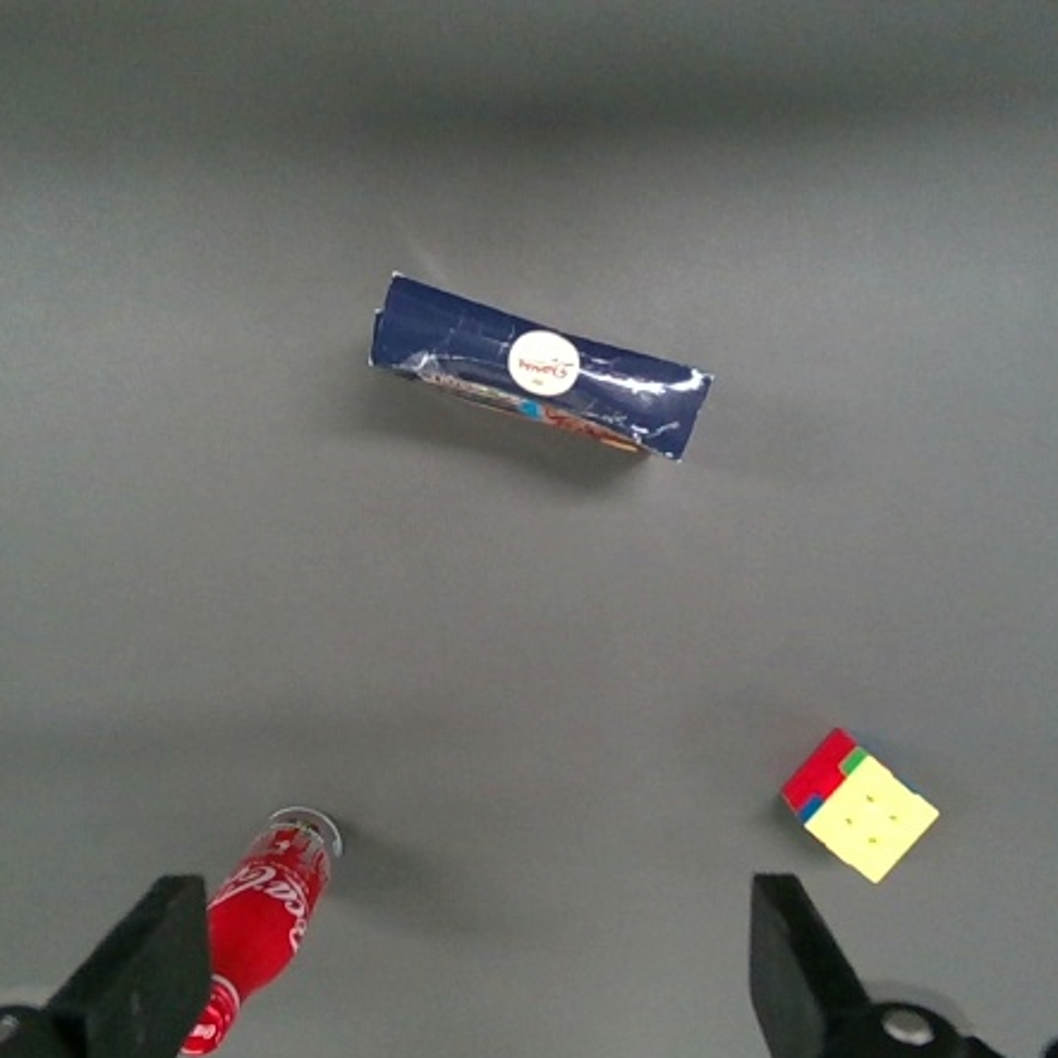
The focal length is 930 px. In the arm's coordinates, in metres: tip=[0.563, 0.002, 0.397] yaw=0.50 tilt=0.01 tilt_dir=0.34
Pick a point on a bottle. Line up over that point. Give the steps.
Bottle: pixel (254, 944)
Going straight down, the gripper lands at: (508, 576)
Error right in the picture ~ -0.127 m
Error up in the picture ~ -0.164 m
Picture right, in the arm's axes = (cos(yaw), sin(yaw)) = (cos(0.50), sin(0.50)) = (0.878, 0.479)
Picture up, in the arm's axes = (-sin(yaw), cos(yaw)) = (-0.479, 0.878)
Move = error right * picture right + error up * picture up = -0.127 * (0.878, 0.479) + (-0.164) * (-0.479, 0.878) = (-0.033, -0.205) m
Goal = tip + move = (0.563, 0.002) + (-0.033, -0.205) = (0.530, -0.203) m
Length of the move = sqrt((-0.033)**2 + (-0.205)**2) = 0.208 m
Lined up already (within 0.02 m)? 0.208 >= 0.02, so no
